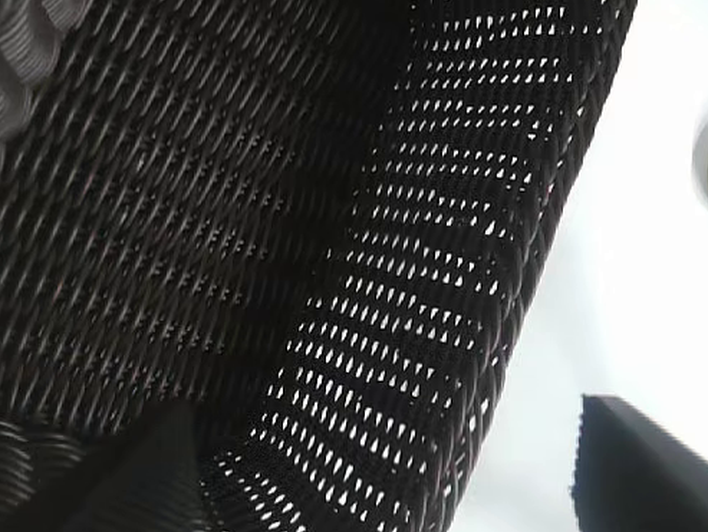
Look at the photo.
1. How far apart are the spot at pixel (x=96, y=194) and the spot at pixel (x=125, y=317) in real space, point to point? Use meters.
roughly 0.046 m
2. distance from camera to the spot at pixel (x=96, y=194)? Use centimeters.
The camera is 27.4 cm from the spot at pixel (x=96, y=194).
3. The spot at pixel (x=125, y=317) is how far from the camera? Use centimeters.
Maybe 28.4 cm.
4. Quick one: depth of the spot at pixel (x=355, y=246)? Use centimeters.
About 31.7 cm from the camera.
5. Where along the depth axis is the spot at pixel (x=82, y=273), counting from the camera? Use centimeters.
It's roughly 27.4 cm from the lens.
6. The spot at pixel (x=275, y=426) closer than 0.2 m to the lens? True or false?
false
